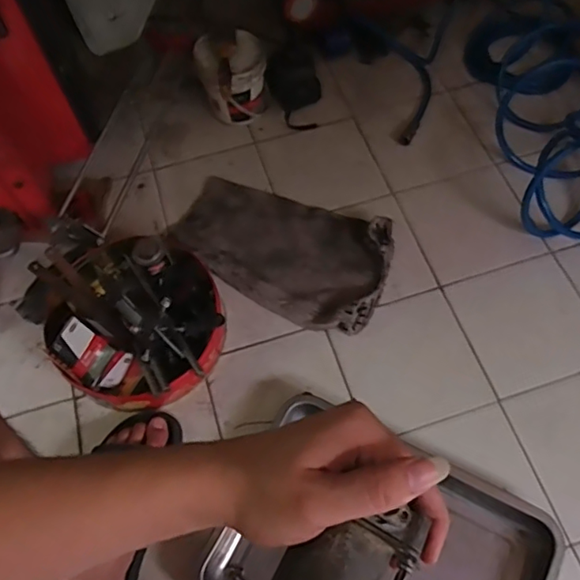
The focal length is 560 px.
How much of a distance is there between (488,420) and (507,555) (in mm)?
169

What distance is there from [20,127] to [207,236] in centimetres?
32.5

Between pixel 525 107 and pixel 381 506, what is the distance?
3.351 feet

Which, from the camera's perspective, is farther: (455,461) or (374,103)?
(374,103)

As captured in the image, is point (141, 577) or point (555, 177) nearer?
point (141, 577)

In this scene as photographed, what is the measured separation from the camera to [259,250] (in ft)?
3.073

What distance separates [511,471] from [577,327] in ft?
0.830

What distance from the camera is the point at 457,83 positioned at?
110.4 centimetres

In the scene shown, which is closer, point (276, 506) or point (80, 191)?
point (276, 506)

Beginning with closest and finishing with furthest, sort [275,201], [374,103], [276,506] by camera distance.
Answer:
[276,506], [275,201], [374,103]

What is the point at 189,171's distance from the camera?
103.6 cm

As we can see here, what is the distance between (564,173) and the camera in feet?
3.259

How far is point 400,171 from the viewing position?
100.6 centimetres

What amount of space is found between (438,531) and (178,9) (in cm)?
109.8

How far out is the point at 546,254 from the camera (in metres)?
0.911

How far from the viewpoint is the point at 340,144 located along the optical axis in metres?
1.052

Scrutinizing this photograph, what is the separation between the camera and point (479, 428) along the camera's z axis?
2.542 ft

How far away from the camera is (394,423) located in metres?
0.811

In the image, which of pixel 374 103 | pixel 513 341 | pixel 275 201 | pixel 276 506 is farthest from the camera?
pixel 374 103

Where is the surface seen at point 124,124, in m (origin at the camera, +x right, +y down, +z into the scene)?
(-0.305, -0.305, 1.023)

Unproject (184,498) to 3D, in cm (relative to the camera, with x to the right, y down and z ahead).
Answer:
(-5.3, 10.5, 28.1)

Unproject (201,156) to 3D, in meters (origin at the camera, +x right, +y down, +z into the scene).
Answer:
(-0.169, -0.254, 1.054)

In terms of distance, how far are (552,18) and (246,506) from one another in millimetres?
1055
